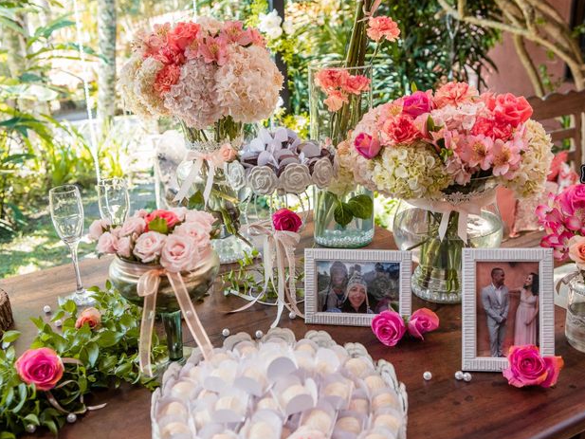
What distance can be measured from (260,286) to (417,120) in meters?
0.56

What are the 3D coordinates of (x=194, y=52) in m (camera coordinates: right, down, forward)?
(-0.22, -0.37, 1.37)

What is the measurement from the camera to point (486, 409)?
1.05 metres

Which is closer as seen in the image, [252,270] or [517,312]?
[517,312]

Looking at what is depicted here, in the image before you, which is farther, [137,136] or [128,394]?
[137,136]

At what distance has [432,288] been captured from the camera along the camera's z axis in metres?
1.41

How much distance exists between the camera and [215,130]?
59.7 inches

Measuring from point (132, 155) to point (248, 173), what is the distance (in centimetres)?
305

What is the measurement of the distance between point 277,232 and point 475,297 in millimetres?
437

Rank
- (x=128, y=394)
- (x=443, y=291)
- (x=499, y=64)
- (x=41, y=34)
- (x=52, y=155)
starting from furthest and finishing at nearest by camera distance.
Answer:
(x=499, y=64) > (x=52, y=155) > (x=41, y=34) > (x=443, y=291) > (x=128, y=394)

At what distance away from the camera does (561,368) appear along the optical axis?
1.16 meters

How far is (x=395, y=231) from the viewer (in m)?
1.44

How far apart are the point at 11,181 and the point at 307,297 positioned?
3.04 metres

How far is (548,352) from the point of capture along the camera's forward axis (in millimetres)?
1125

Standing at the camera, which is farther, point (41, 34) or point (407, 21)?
point (407, 21)

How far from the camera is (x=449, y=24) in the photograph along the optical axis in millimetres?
4115

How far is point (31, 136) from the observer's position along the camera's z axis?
4.25 m

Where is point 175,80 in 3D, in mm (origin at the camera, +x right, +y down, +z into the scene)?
(-260, -310, 1375)

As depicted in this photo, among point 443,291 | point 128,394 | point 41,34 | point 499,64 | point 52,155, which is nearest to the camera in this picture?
point 128,394

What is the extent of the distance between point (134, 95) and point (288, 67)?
2.43 meters

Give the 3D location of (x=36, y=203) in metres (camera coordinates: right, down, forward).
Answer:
(-1.65, -0.10, 3.99)

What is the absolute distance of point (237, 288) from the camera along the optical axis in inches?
58.5

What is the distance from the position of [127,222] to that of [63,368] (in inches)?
11.1
